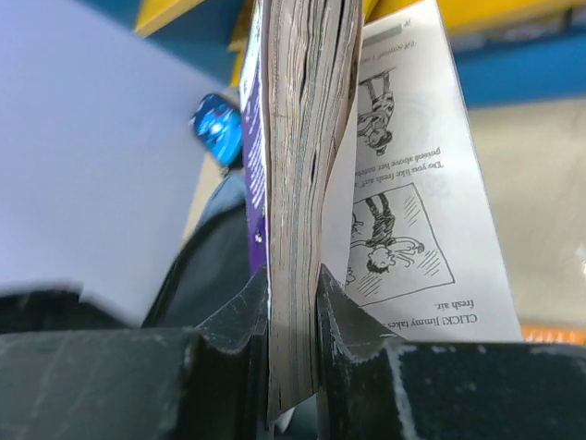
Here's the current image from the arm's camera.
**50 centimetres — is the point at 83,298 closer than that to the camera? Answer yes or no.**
yes

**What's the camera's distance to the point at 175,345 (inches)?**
Somewhere near 1.3 inches.

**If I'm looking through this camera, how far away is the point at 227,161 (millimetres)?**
Approximately 650 millimetres.

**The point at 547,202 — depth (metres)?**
I'd estimate 0.327 metres.

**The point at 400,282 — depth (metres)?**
About 0.155 metres.

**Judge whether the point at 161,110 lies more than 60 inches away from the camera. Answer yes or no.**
no

